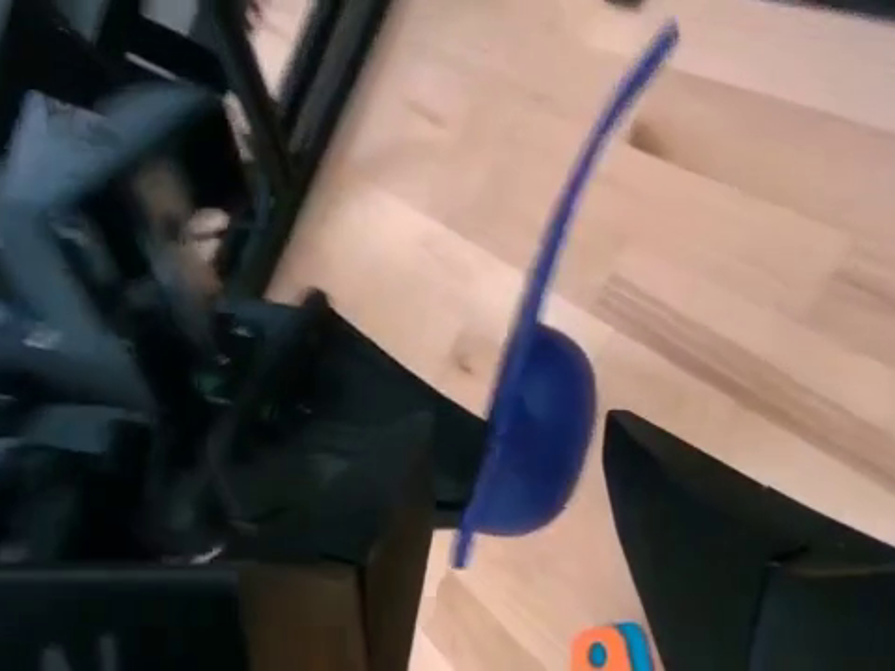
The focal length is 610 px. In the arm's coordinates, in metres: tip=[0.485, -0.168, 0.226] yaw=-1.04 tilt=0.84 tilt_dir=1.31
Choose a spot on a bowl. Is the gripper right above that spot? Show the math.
Bowl: at (537, 422)
Spot straight below the gripper: (590, 449)
Error right in the image ≈ -0.008 m
Error up in the image ≈ 0.006 m
Image right, in the arm's axes = (cos(yaw), sin(yaw)) = (cos(-1.04), sin(-1.04)) = (0.506, -0.862)
Image up, in the arm's axes = (-sin(yaw), cos(yaw)) = (0.862, 0.506)
Move = error right × image right + error up × image up = -0.008 × (0.506, -0.862) + 0.006 × (0.862, 0.506) = (0.001, 0.010) m
Target = tip + move = (0.485, -0.168) + (0.001, 0.010) = (0.486, -0.158) m
Length of the move = √(0.001² + 0.010²) = 0.010 m
Lined up (within 0.02 m)? 0.010 < 0.02, so yes
